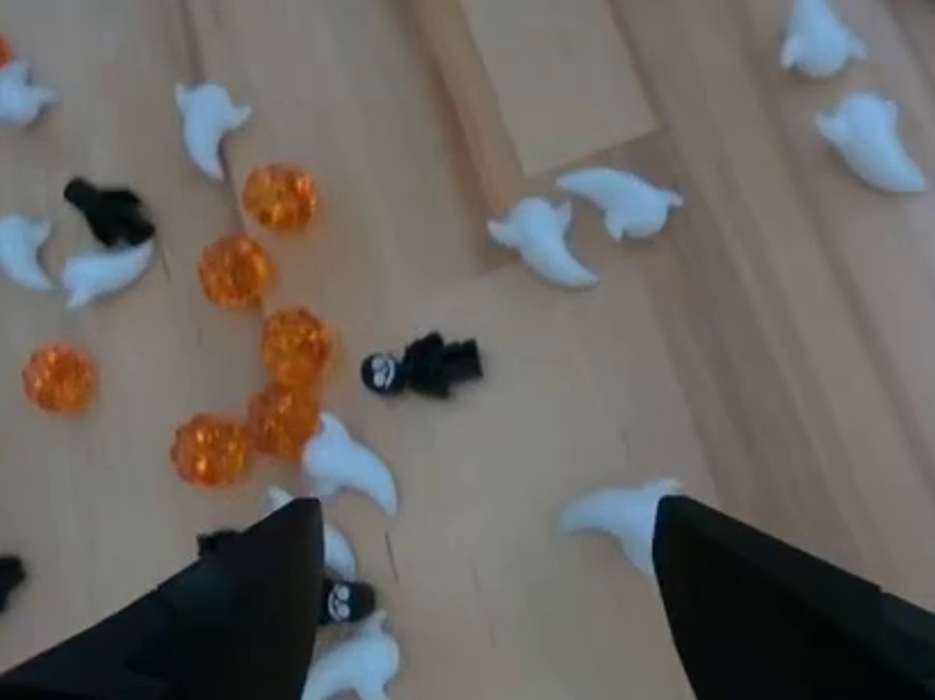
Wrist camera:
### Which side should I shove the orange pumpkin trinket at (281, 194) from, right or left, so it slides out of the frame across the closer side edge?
right

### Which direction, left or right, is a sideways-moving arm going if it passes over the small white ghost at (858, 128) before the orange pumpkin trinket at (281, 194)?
left

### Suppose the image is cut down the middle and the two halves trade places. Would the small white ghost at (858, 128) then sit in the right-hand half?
no

